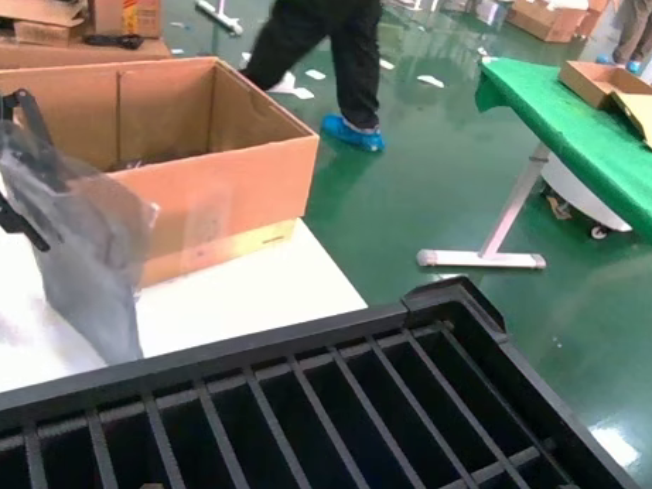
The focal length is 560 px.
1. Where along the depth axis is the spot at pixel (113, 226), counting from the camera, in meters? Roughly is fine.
Around 0.42 meters
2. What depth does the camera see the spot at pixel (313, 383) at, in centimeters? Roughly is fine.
Around 45 centimeters
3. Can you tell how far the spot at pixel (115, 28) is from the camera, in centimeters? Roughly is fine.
Around 196 centimeters
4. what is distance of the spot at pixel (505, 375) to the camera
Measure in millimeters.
Around 462 millimeters
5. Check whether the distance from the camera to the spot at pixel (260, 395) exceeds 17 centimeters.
Yes
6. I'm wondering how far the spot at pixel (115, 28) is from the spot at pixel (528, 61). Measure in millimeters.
Around 3260 millimeters
